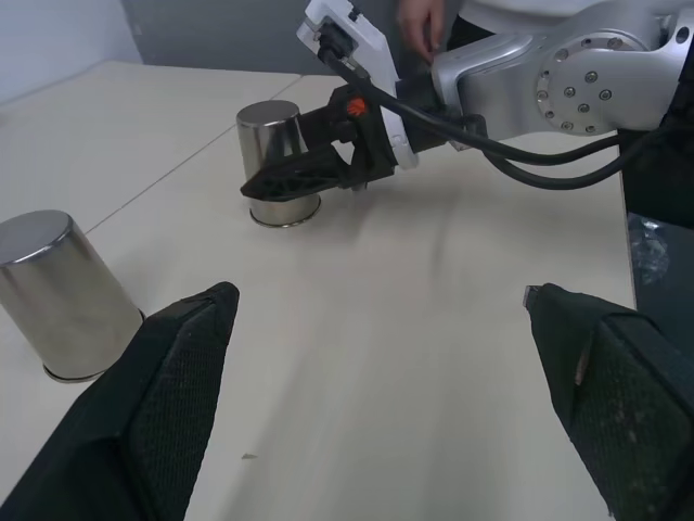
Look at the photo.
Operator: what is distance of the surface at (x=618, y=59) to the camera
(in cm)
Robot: Approximately 20.6 cm
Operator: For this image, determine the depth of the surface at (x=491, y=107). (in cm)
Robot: Approximately 24.8 cm
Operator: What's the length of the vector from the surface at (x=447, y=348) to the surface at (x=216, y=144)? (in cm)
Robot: Approximately 34.0 cm
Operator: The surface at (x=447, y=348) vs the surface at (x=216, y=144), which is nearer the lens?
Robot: The surface at (x=447, y=348)
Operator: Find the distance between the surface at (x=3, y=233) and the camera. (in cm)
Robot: Approximately 20.6 cm
